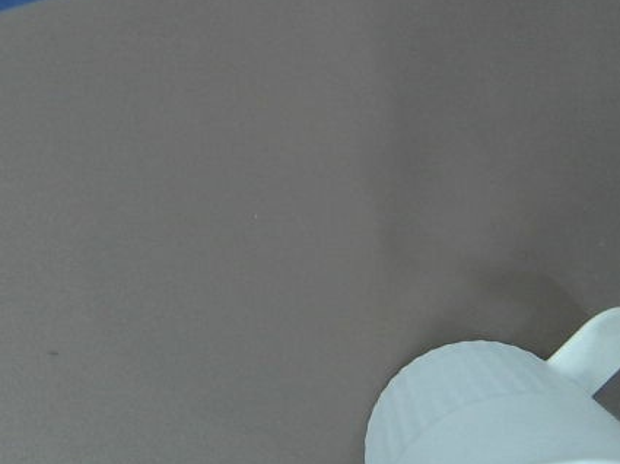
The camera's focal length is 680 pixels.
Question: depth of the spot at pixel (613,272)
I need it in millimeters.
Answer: around 227 mm

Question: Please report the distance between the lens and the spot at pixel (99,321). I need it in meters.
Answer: around 0.232 m

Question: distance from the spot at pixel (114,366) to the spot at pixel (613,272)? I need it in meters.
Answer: around 0.172 m

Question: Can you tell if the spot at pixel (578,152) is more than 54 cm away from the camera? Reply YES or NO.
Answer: NO

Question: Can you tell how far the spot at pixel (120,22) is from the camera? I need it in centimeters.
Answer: around 22.0 cm

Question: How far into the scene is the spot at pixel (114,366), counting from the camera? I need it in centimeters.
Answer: around 23.4 cm

